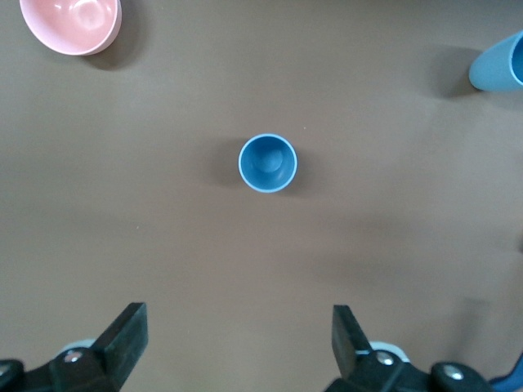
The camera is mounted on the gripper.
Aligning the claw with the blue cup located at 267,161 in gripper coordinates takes 2.1cm right and 7.7cm up.
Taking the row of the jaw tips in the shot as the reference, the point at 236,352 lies below it.
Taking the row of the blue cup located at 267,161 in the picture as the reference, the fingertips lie below it.
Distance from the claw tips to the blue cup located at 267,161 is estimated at 38.4cm.
